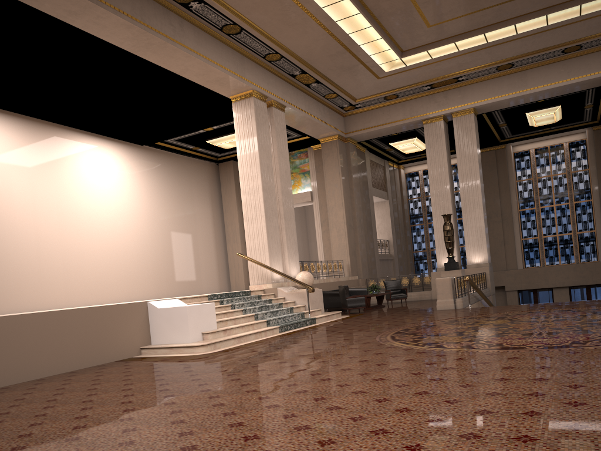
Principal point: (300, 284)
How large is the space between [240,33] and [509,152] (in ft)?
50.1

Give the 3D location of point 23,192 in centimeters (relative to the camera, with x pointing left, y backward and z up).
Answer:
(748, -1398, 250)

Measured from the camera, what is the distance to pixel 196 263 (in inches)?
793

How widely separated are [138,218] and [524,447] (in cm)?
1656

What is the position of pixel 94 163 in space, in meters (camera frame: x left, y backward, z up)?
(6.44, -16.15, 3.79)

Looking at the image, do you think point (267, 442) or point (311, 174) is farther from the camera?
point (311, 174)

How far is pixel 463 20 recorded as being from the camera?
44.3ft

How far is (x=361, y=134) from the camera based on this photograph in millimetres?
19319

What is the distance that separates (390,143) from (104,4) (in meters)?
14.2

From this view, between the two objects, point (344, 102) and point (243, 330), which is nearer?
point (243, 330)

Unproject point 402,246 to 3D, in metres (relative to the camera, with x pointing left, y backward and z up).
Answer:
(-4.98, -25.16, 1.85)

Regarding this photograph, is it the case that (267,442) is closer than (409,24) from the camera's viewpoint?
Yes

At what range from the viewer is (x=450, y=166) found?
18.4 m

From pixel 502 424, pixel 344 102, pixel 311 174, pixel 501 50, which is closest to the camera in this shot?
pixel 502 424

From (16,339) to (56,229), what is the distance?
8.32 metres

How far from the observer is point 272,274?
14118mm

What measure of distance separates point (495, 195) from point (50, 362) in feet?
68.7

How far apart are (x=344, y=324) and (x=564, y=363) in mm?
6866

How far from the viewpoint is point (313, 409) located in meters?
4.12

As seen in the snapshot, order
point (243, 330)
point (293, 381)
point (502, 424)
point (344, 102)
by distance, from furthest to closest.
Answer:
point (344, 102), point (243, 330), point (293, 381), point (502, 424)

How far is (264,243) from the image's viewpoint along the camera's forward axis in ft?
46.2

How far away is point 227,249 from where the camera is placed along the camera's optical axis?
21.6 m

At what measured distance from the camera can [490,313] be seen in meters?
10.7
